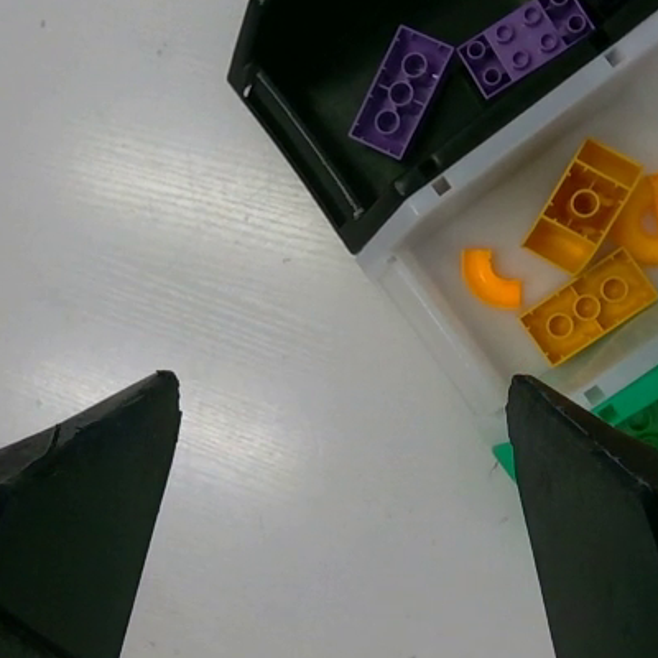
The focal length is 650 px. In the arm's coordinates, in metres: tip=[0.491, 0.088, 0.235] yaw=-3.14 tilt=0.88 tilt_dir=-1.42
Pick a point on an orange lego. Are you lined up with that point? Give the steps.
Orange lego: at (616, 290)
Where the gripper would land if it went straight down: (420, 339)
Gap right in the image ≈ 0.097 m
Gap up in the image ≈ 0.026 m
Image right, in the arm's axes = (cos(yaw), sin(yaw)) = (cos(-3.14), sin(-3.14)) = (-1.000, -0.002)
Image up, in the arm's axes = (-sin(yaw), cos(yaw)) = (0.002, -1.000)
Move = gap right × image right + gap up × image up = 0.097 × (-1.000, -0.002) + 0.026 × (0.002, -1.000) = (-0.097, -0.026) m
Goal = tip + move = (0.491, 0.088) + (-0.097, -0.026) = (0.394, 0.062) m
Length of the move = √((-0.097)² + (-0.026)²) = 0.100 m
Lined up (within 0.02 m)? 0.100 ≥ 0.02, so no
